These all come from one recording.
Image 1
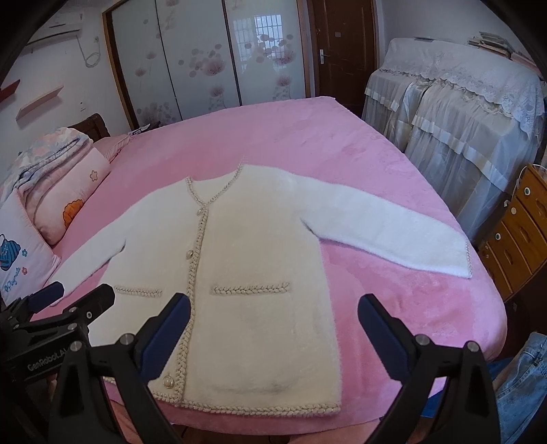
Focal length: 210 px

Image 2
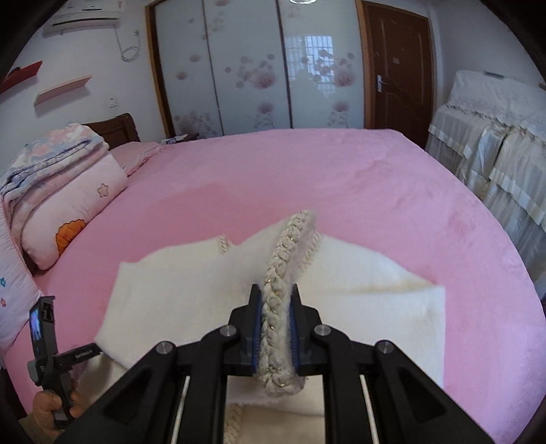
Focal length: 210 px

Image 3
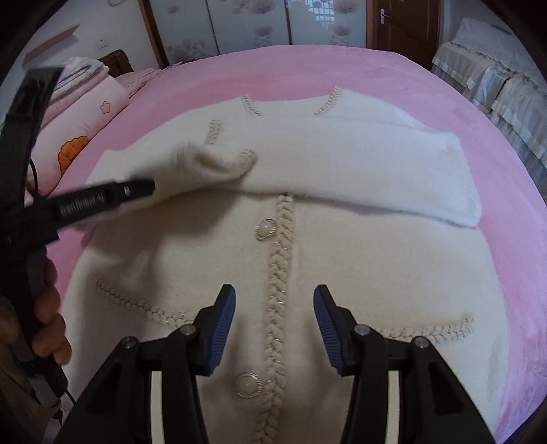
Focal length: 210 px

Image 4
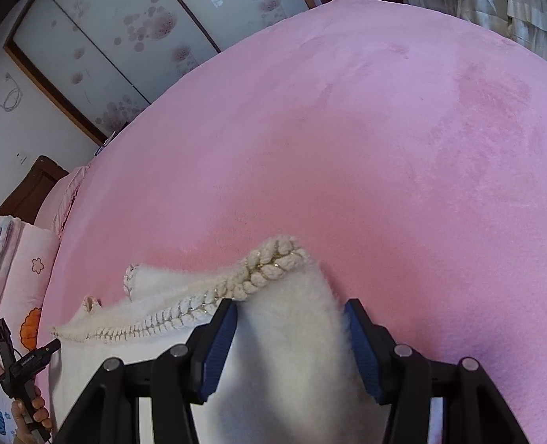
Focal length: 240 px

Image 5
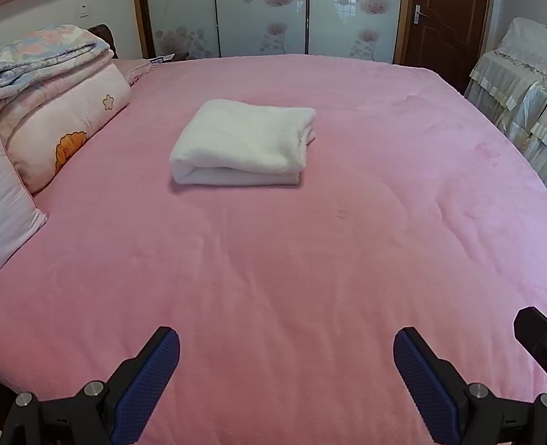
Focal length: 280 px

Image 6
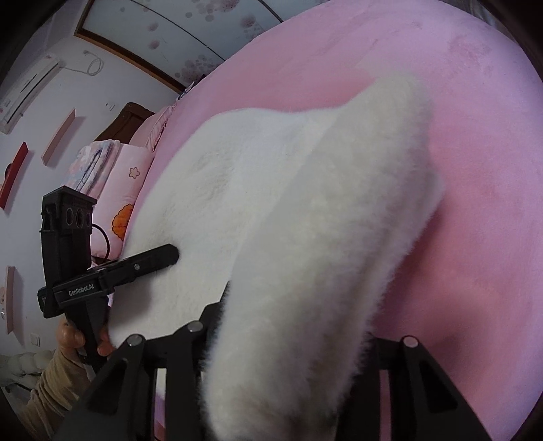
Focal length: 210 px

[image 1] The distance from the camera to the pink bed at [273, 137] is 84 centimeters.
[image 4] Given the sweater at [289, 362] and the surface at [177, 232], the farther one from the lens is the surface at [177, 232].
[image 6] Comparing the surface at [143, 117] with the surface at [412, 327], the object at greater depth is the surface at [143, 117].
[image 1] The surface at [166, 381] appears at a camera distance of 26 centimeters.
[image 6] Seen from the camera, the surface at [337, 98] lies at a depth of 22 centimeters.
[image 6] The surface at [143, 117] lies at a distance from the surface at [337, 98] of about 192 centimeters.
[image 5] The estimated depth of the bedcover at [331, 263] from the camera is 31 centimeters.
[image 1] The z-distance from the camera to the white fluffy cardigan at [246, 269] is 40 centimeters.
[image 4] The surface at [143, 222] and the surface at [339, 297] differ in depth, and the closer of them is the surface at [339, 297].
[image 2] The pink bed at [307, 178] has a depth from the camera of 64 centimeters.
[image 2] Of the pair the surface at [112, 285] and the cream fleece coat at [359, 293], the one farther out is the surface at [112, 285].
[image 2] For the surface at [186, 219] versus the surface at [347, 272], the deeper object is the surface at [186, 219].
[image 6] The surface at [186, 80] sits 175 centimeters from the camera.
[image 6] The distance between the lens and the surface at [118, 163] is 81 centimeters.
